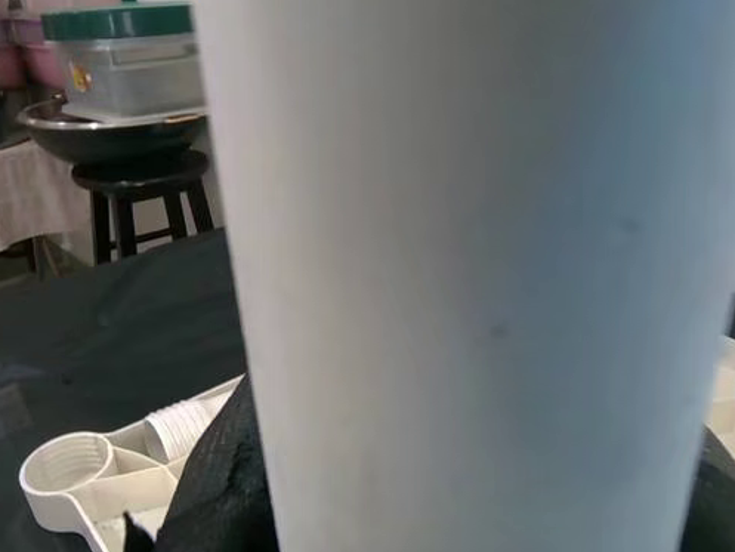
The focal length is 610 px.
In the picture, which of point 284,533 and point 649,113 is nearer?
point 649,113

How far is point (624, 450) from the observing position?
6.0cm

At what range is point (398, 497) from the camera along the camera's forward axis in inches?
2.45

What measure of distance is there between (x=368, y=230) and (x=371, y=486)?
0.090 ft

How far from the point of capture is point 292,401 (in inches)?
2.53

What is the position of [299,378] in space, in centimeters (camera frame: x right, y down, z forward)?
(-0.7, 1.1, 6.3)

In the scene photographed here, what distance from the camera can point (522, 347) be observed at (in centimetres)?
5.4

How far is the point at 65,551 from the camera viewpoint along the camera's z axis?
0.362 metres

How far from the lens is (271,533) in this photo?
0.227ft

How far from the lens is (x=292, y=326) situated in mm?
61

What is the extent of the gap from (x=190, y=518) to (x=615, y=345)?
4.8 cm

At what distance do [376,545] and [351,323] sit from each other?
0.084 ft

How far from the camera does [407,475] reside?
0.061m

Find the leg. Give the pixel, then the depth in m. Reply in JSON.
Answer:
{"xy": [484, 239], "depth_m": 0.051}

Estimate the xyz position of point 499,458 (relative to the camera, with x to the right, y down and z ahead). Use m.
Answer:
(0.013, 0.018, 0.059)

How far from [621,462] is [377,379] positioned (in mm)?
27

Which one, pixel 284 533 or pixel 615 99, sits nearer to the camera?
pixel 615 99
